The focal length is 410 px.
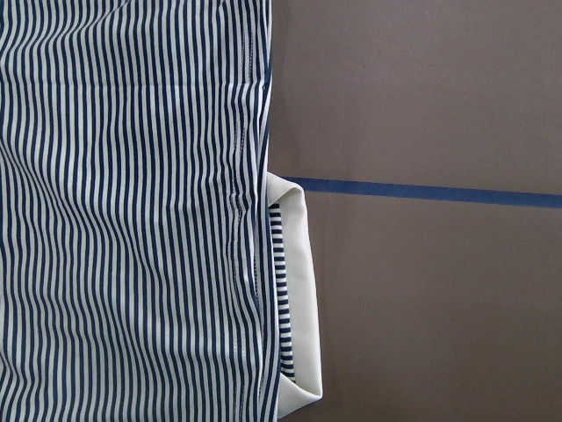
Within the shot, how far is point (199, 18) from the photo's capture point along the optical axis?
0.30 m

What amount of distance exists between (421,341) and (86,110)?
304 millimetres

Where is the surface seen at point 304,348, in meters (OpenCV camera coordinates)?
(0.016, 0.100, 0.292)

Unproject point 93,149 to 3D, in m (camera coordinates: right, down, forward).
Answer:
(-0.141, -0.045, 0.303)

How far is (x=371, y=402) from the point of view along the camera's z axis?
302mm

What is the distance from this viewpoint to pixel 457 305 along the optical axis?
30.1 cm

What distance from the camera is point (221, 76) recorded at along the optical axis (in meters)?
0.30

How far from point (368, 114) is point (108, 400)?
28.9 centimetres

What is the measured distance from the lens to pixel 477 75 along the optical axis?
0.30 m

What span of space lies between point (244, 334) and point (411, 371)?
0.13 metres

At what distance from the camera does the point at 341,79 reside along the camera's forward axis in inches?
12.08

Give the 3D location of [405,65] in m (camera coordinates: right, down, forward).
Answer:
(0.093, -0.108, 0.305)

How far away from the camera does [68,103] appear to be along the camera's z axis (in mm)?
303

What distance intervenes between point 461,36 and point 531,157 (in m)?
0.10

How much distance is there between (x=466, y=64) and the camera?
0.997 feet

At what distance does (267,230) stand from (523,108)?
0.693ft

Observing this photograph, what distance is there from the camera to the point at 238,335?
0.970 ft

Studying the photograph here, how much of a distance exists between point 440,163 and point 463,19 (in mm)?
109
